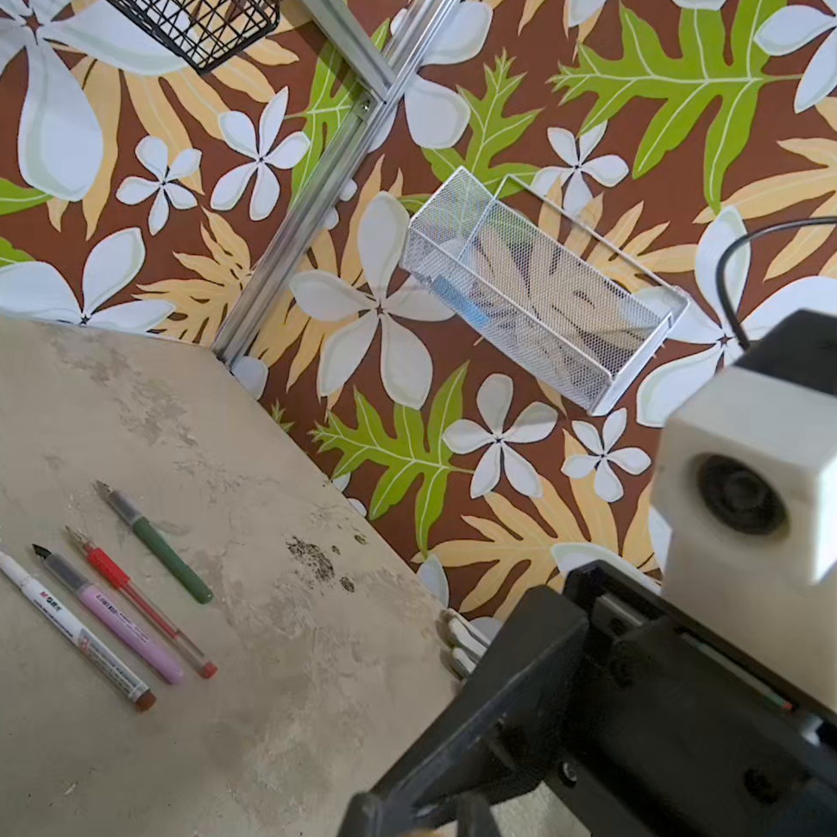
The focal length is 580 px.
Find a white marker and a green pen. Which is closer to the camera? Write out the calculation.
White marker: pixel (69, 627), depth ≈ 34.2 cm
Green pen: pixel (160, 549), depth ≈ 44.0 cm
Comparison: 34.2 < 44.0
Closer to the camera: white marker
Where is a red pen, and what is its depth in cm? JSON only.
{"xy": [104, 565], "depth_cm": 39.3}
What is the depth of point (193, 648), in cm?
39.2
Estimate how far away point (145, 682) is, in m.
0.36
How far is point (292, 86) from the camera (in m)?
0.65
